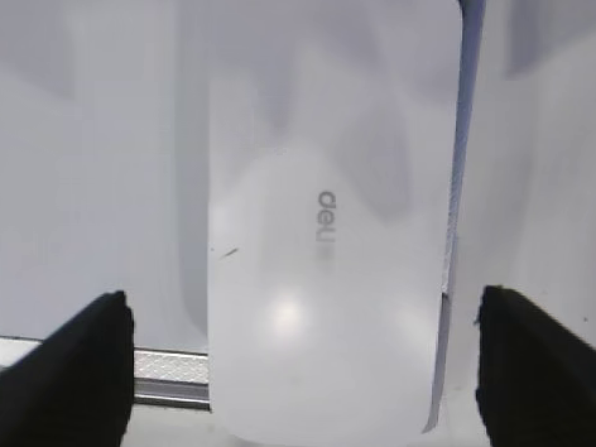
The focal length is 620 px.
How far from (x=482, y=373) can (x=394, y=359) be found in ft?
0.17

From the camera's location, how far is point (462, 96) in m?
0.19

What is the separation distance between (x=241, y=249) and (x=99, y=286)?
0.07 m

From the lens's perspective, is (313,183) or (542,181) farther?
(542,181)

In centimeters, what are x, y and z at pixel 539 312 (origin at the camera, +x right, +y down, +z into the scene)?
(4.1, 1.5, 10.6)

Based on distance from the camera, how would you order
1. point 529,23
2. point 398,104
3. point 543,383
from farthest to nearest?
point 529,23 → point 398,104 → point 543,383

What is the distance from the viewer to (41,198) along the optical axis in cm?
20.0

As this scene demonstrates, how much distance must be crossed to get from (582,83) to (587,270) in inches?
2.39

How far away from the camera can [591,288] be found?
20.5 centimetres

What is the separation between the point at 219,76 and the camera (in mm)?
156

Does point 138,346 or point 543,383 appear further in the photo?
point 138,346

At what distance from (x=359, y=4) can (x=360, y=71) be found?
0.02 m

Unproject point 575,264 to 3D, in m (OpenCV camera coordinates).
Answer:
(0.091, 0.013, 0.203)

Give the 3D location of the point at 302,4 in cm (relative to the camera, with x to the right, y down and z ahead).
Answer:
(0.1, -5.5, 15.3)

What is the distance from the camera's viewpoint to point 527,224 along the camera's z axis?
0.658 feet

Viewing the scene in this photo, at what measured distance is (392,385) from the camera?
0.561 ft

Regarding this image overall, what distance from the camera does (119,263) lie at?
0.668 feet

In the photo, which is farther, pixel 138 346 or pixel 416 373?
pixel 138 346

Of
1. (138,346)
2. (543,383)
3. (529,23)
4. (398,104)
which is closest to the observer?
(543,383)

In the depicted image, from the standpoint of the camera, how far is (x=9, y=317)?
0.21 meters

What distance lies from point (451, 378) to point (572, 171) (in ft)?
0.27

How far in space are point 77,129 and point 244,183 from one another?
0.221ft

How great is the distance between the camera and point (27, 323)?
21.1cm
